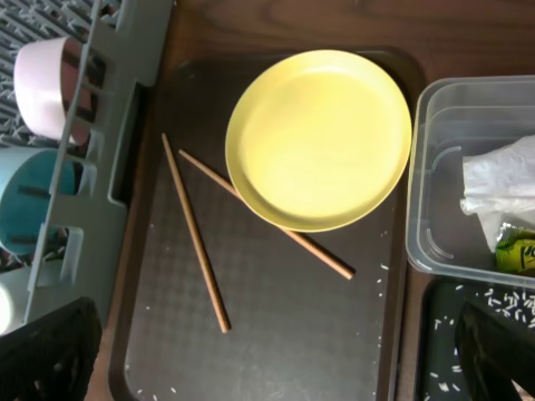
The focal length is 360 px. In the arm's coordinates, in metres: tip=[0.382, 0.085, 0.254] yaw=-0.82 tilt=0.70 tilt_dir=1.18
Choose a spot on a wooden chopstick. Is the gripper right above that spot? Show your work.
Wooden chopstick: pixel (344, 271)
Where the gripper would land: (366, 288)
Gap right in the image ≈ -0.020 m
Gap up in the image ≈ 0.016 m
Image right, in the arm's axes = (cos(yaw), sin(yaw)) = (cos(-0.82), sin(-0.82)) = (0.682, -0.731)
Image up, in the arm's axes = (-sin(yaw), cos(yaw)) = (0.731, 0.682)
Move = gap right × image right + gap up × image up = -0.020 × (0.682, -0.731) + 0.016 × (0.731, 0.682) = (-0.002, 0.026) m
Target = tip + move = (0.382, 0.085) + (-0.002, 0.026) = (0.380, 0.111) m
Length of the move = √((-0.002)² + 0.026²) = 0.026 m
Lined up (within 0.02 m)? 0.026 ≥ 0.02, so no
